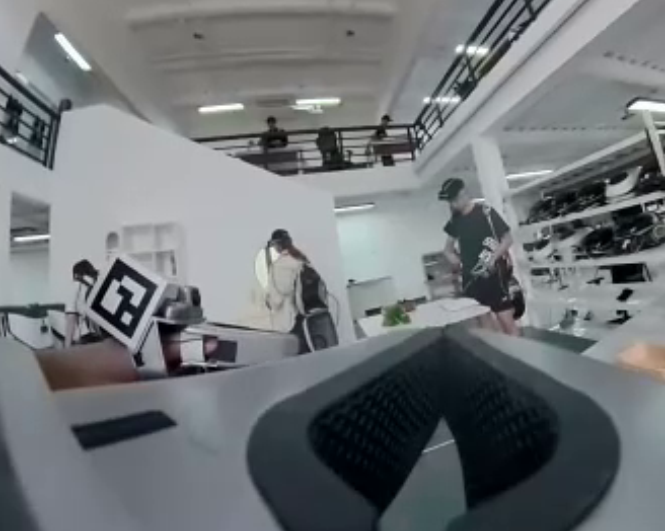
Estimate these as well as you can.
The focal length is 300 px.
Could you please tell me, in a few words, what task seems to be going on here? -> Unclear; people standing around a workspace
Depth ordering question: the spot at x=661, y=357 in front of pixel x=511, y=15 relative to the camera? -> yes
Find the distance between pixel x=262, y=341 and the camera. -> approx. 31 cm
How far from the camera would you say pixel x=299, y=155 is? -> approx. 569 cm
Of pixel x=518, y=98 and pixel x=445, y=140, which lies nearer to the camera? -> pixel x=518, y=98
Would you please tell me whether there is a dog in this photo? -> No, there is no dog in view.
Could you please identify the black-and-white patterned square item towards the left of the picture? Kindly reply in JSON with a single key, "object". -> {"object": "fiducial marker"}
